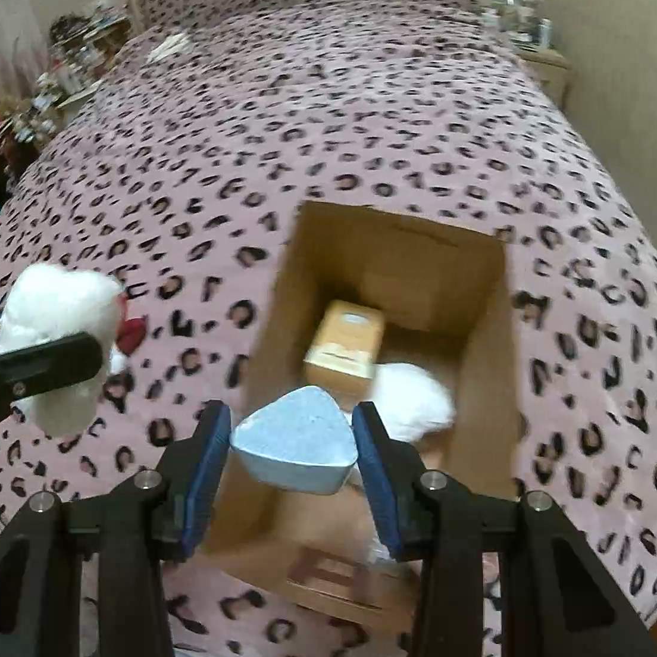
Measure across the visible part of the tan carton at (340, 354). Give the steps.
Real size ~ 5.2 cm
Opposite edges: (309, 346), (375, 363)
Apparent size = sqrt((375 - 309)**2 + (363 - 346)**2) = 68 px
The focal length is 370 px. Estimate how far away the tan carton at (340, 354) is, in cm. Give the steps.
Distance from the camera = focal length * real size / apparent size = 370 * 5.2 / 68 = 28.3 cm
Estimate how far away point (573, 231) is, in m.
0.361
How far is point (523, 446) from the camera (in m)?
0.275
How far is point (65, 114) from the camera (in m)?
1.451
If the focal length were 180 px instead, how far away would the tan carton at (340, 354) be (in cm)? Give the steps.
Distance from the camera = focal length * real size / apparent size = 180 * 5.2 / 68 = 13.8 cm
